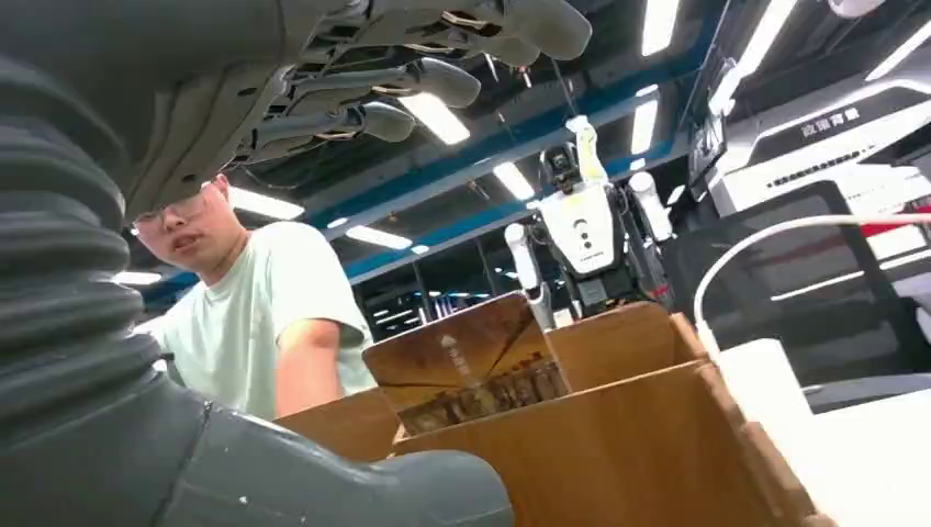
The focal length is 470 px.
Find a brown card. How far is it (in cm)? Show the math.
Location: (467, 368)
Endpoints: (389, 399), (544, 341)
Span in the image = sqrt((544 - 389)^2 + (399 - 341)^2) = 165 px
Actual span ≈ 5.1 cm
Distance from the camera = focal length * actual span / span in the image = 470 * 5.1 / 165 = 14.5 cm
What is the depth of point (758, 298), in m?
1.292
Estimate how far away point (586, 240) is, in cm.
220.5
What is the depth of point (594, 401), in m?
0.131
